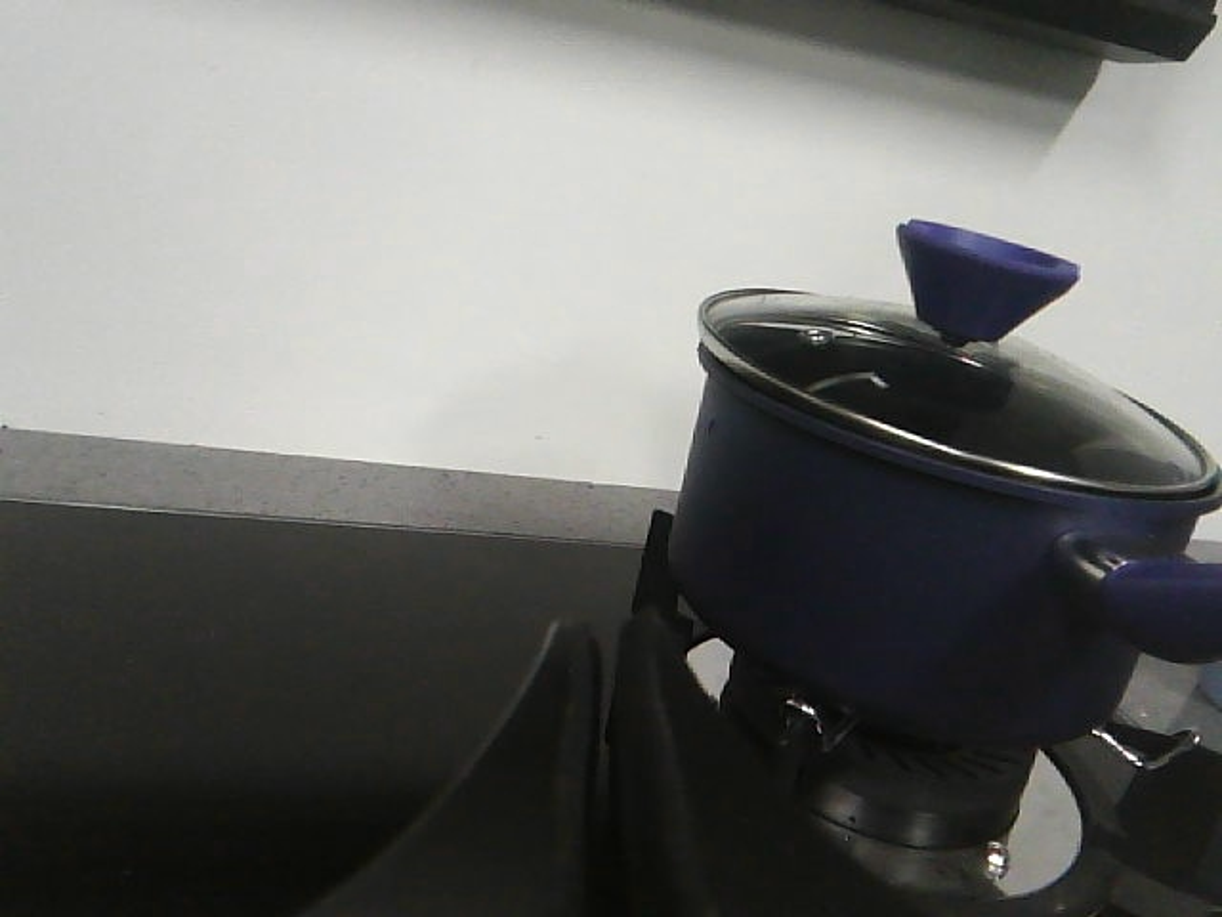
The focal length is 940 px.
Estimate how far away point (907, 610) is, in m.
0.261
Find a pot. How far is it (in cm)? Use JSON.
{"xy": [936, 524], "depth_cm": 25.1}
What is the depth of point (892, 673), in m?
0.267
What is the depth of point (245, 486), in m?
0.496
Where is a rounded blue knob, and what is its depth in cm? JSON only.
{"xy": [978, 285], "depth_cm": 28.4}
